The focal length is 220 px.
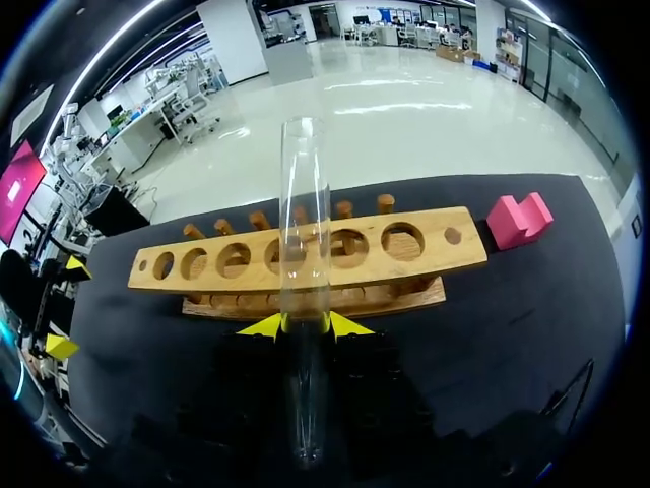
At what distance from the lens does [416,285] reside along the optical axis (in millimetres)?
147

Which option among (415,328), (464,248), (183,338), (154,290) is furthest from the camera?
(183,338)

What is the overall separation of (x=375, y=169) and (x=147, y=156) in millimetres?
3397

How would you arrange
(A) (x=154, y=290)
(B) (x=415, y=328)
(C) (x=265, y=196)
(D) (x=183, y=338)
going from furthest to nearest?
1. (C) (x=265, y=196)
2. (D) (x=183, y=338)
3. (B) (x=415, y=328)
4. (A) (x=154, y=290)

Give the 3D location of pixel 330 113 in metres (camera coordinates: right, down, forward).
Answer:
(0.197, -1.288, 1.974)

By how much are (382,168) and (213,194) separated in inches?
50.96

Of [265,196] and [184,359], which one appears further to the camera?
[265,196]

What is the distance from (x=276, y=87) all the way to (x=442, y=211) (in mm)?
3703

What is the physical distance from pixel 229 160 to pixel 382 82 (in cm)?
236.2

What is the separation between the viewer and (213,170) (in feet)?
5.803

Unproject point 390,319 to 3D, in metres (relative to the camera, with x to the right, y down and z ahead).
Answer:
(0.062, 0.065, 0.151)

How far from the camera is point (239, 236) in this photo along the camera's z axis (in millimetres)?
119

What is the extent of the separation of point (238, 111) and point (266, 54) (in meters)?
1.096

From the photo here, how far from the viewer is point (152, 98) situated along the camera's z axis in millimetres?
2603

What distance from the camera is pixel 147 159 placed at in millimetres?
2540

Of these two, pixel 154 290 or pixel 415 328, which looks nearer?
pixel 154 290

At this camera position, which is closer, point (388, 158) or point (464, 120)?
point (388, 158)

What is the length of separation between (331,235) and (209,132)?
292.9cm

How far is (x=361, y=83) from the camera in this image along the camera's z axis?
2401 millimetres

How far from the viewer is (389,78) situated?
7.974 feet

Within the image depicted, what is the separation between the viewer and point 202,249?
0.399 feet

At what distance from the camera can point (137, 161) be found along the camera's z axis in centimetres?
233.0

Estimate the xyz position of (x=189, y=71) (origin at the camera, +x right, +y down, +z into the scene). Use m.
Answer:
(-1.661, -2.243, 1.899)
